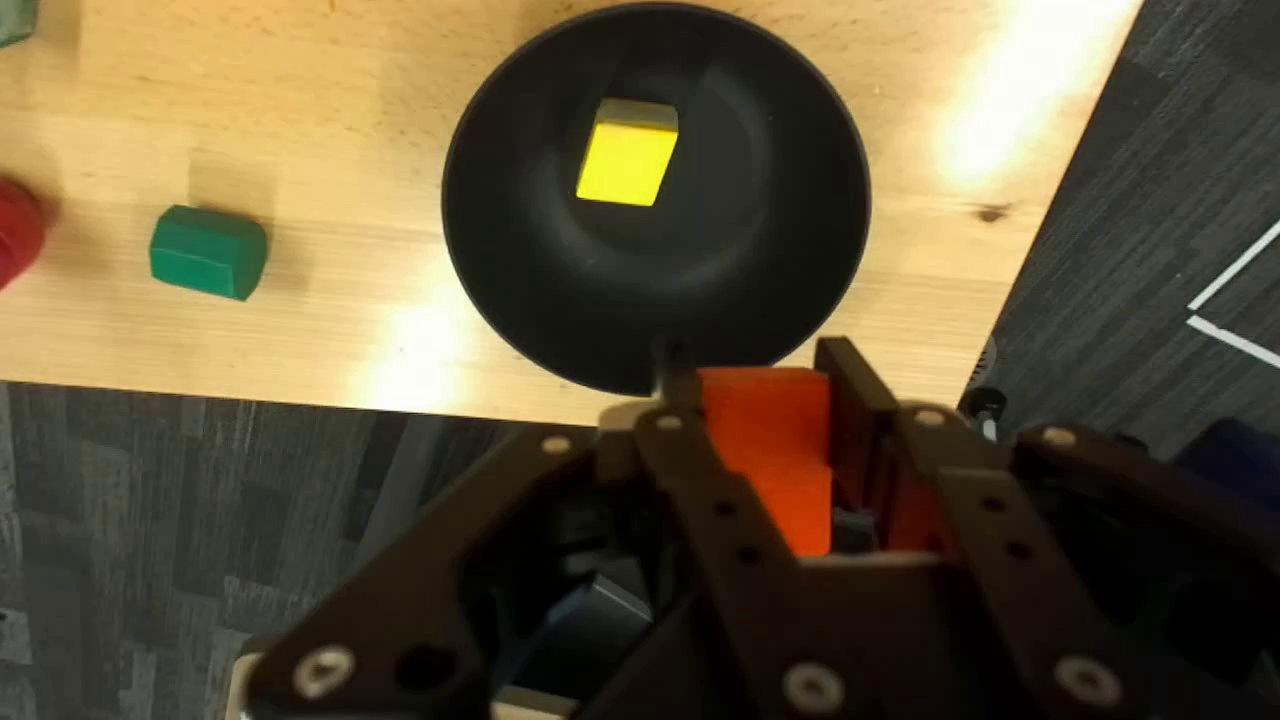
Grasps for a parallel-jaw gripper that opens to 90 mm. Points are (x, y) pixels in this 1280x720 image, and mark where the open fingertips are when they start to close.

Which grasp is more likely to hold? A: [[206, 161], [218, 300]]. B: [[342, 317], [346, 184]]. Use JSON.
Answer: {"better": "A", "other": "misses"}

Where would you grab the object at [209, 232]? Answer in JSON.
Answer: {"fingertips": [[142, 209], [297, 268]]}

